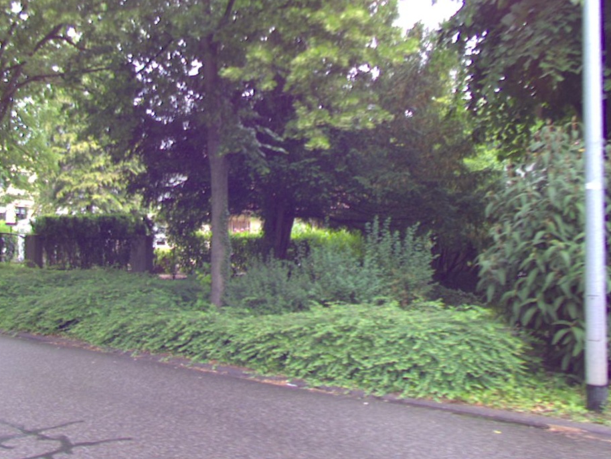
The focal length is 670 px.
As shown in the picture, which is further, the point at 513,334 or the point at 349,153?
the point at 349,153

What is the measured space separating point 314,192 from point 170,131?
337 centimetres

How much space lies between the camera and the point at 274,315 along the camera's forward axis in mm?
8422

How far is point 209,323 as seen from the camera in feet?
28.1

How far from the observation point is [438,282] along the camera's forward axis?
994 centimetres

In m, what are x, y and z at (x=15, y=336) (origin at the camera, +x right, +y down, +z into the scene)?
(-4.64, 1.67, 10.19)

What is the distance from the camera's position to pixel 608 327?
256 inches

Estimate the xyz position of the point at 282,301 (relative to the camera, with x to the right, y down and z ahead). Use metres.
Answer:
(-0.32, 0.93, 8.91)

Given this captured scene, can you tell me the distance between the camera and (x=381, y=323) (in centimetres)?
774

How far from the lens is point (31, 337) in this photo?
10.1 m

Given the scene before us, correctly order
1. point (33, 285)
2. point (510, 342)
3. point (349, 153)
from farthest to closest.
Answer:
point (349, 153) → point (33, 285) → point (510, 342)

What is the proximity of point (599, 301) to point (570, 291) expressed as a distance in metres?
0.42

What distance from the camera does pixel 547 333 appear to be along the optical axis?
776 cm

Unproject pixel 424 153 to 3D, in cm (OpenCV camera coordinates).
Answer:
(239, -153, 1425)

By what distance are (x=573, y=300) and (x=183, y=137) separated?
911 cm

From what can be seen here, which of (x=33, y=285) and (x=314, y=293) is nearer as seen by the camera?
(x=314, y=293)

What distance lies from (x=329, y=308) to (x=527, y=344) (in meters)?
2.28

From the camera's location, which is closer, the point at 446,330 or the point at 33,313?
the point at 446,330

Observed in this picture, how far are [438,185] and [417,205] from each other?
6.49 feet

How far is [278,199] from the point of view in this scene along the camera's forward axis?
1517cm

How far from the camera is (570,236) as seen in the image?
7.47m

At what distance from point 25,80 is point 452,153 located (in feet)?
29.6

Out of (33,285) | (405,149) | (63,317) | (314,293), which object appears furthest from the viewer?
(405,149)
